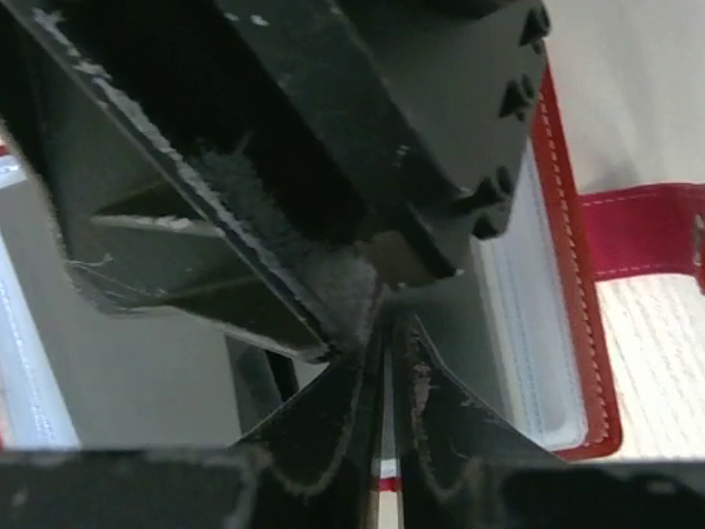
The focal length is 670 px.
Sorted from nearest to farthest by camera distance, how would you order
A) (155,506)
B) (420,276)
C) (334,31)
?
(155,506) < (334,31) < (420,276)

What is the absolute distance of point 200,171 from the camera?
7.2 centimetres

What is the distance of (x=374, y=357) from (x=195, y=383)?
0.221 feet

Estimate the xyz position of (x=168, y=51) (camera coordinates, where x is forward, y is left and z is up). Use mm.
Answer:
(70, 19, 22)

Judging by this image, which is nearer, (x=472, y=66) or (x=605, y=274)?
(x=472, y=66)

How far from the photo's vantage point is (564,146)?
15.3 cm

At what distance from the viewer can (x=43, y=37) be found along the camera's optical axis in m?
0.063

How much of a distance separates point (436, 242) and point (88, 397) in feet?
0.431

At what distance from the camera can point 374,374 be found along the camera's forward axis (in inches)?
4.35

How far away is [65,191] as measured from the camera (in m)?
0.110

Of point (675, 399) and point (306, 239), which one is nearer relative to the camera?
point (306, 239)

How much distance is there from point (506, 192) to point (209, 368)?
10.8 cm

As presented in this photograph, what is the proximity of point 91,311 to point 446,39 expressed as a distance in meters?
0.131

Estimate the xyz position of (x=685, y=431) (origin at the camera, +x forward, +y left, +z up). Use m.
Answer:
(0.156, -0.081, -0.040)

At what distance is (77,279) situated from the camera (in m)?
0.130

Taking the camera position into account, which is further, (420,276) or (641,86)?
(641,86)

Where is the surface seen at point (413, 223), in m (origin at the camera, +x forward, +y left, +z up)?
(0.070, -0.007, 0.004)

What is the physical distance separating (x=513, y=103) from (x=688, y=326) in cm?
9.9

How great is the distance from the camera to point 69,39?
0.205 ft

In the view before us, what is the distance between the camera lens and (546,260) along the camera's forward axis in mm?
154

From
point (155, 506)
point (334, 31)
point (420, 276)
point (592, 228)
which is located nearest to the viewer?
point (155, 506)

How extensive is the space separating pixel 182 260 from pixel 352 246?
0.036 meters

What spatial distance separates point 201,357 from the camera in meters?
0.165
